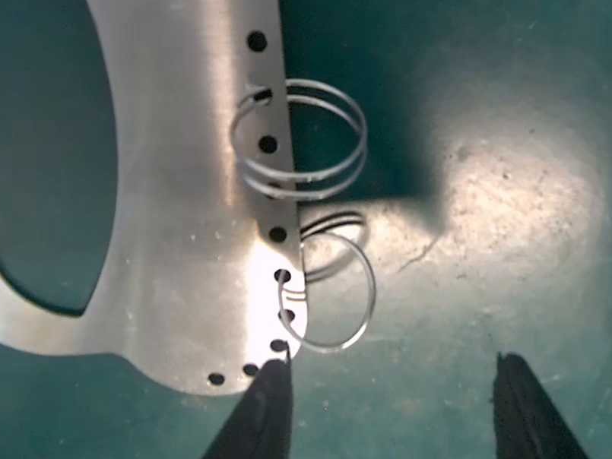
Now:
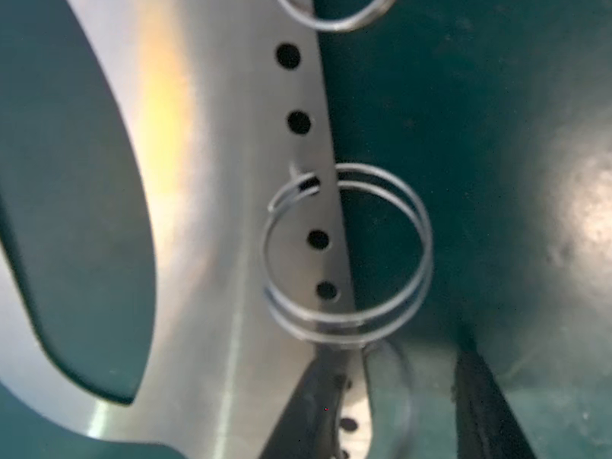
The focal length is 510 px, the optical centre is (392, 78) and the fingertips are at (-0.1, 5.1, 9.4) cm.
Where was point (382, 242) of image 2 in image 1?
[321, 142]
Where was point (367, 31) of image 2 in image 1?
out of view
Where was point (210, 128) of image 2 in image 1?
[179, 41]
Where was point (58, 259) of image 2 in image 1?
[18, 179]
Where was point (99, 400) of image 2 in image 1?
[49, 313]
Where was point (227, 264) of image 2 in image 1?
[185, 167]
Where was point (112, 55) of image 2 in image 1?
out of view
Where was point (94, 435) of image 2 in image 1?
[41, 351]
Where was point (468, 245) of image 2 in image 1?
[388, 146]
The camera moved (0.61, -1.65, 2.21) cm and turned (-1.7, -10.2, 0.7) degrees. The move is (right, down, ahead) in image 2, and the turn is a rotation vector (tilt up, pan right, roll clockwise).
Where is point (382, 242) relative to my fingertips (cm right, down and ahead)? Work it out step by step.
In image 1: (321, 142)
Lens distortion: small
Corrected for the turn = (321, 142) rotated by (1.7, 10.2, -0.7) degrees = (413, 126)
Shift in y = 126 − 242 = -116 px
Pixels from centre = 126 − 78 = 48 px
Depth = (focal length × move down − pixels from centre × move ahead) ÷ shift = (510 × (-1.65) − 48 × 2.21) ÷ (-116) = (-841.5 − 106.08) ÷ (-116) = -947.58 ÷ (-116) = 8.2 cm
Right of the camera = (x − centre x) × depth ÷ focal length = (382 − 392) × 8.2 ÷ 510 = -0.2 cm
Down from the camera = (y − centre y) × depth ÷ focal length = (242 − 78) × 8.2 ÷ 510 = 2.6 cm
Offset = (right, down, depth) − fingertips = (-0.2, 2.6, 8.2) − (-0.1, 5.1, 9.4) = (-0.1, -2.5, -1.2) cm
Would the fingertips close on that exact spot? no
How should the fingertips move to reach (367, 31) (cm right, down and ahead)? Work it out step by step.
In image 1: out of view, so can't triangulate
Depth ≈ 7.8 cm
Right of the camera = (x − centre x) × depth ÷ focal length = (367 − 392) × 7.8 ÷ 510 = -0.4 cm
Down from the camera = (y − centre y) × depth ÷ focal length = (31 − 78) × 7.8 ÷ 510 = -0.7 cm
Offset = (right, down, depth) − fingertips = (-0.4, -0.7, 7.8) − (-0.1, 5.1, 9.4) = (-0.3, -5.8, -1.6) cm
Would the fingertips close on that exact spot? no
